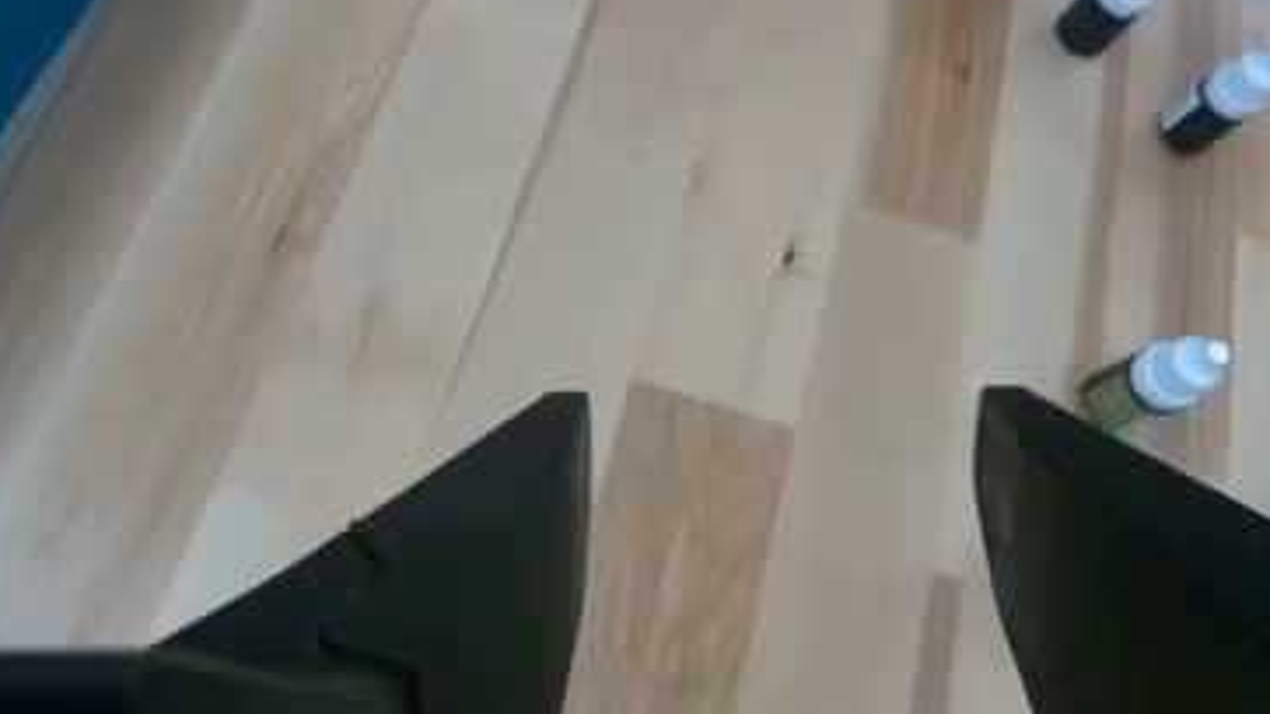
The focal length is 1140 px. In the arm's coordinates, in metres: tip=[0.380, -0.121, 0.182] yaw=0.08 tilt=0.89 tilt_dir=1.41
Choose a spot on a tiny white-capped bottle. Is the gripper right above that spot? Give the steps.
Tiny white-capped bottle: at (1229, 96)
Going straight down, the gripper lands at: (513, 695)
Error right in the picture ≈ 0.201 m
Error up in the picture ≈ 0.176 m
Picture right, in the arm's axes = (cos(yaw), sin(yaw)) = (cos(0.08), sin(0.08)) = (0.997, 0.080)
Picture up, in the arm's axes = (-sin(yaw), cos(yaw)) = (-0.080, 0.997)
Move = error right × picture right + error up × picture up = 0.201 × (0.997, 0.080) + 0.176 × (-0.080, 0.997) = (0.186, 0.192) m
New position = tip + move = (0.380, -0.121) + (0.186, 0.192) = (0.566, 0.071) m
Distance to move = √(0.186² + 0.192²) = 0.267 m
Lined up (within 0.02 m)? 0.267 ≥ 0.02, so no
